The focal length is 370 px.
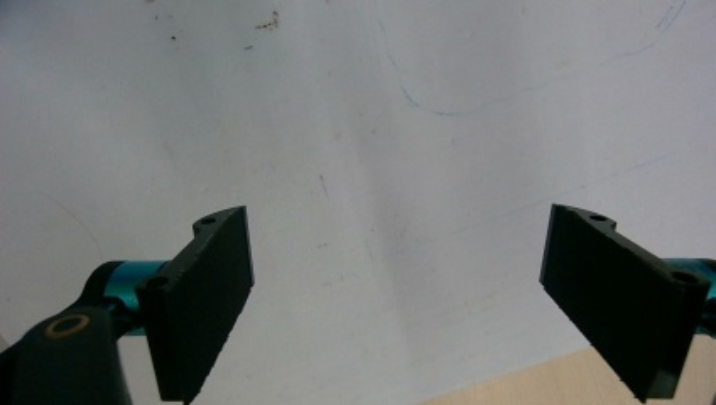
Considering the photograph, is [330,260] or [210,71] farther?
[330,260]

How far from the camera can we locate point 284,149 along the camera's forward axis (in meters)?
0.223

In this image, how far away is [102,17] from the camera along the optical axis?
20.0cm

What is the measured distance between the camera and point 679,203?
245 mm

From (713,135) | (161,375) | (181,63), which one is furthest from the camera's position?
(713,135)

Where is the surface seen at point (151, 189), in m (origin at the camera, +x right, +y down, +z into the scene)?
(-0.127, -0.007, 0.225)

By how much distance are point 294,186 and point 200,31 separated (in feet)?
0.336

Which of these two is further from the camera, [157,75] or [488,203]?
[488,203]

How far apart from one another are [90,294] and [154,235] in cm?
17.9

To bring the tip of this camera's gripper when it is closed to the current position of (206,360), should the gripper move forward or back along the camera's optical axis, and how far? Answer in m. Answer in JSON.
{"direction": "back", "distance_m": 0.036}

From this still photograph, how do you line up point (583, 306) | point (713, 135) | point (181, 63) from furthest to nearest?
1. point (713, 135)
2. point (181, 63)
3. point (583, 306)

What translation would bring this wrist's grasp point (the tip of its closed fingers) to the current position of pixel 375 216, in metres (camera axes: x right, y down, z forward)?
(0.003, 0.003, 0.124)

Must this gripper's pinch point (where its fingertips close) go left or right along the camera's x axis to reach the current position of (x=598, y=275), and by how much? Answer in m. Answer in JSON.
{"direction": "right", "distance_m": 0.045}

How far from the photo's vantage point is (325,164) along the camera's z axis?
0.227 metres

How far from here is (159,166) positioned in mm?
222

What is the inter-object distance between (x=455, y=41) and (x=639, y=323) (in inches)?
7.27

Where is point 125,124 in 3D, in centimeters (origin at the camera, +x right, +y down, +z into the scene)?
(-13.6, -4.6, 21.5)

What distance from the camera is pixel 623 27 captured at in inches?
8.52

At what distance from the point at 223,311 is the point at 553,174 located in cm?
22.2

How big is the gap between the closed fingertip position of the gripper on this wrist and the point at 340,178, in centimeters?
12.0

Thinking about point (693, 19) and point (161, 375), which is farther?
point (693, 19)

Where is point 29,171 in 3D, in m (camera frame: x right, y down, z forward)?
(-0.196, -0.018, 0.218)

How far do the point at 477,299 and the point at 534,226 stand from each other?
6.3 centimetres

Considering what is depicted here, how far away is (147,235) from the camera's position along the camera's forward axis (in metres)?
0.232

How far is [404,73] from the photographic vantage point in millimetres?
216

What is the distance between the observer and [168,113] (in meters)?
0.215

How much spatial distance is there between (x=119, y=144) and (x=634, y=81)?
315 millimetres
